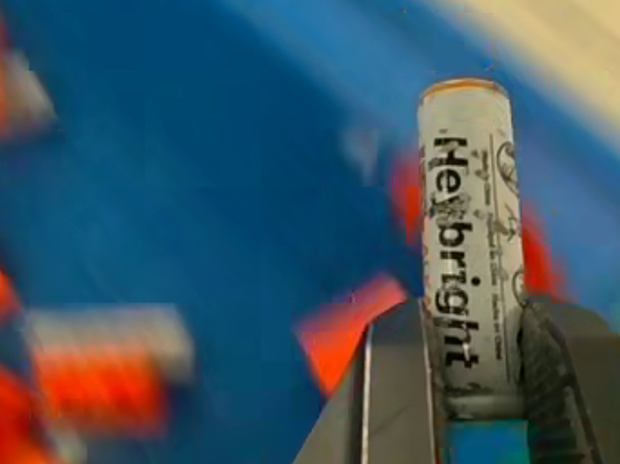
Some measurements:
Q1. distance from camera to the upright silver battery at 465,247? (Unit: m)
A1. Depth: 0.098 m.

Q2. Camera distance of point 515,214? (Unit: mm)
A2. About 100 mm from the camera.

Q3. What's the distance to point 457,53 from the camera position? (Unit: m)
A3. Depth: 0.258 m.

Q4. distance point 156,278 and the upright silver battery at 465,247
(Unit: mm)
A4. About 144 mm, straight-line.

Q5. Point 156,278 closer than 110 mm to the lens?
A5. no

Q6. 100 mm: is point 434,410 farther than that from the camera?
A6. no

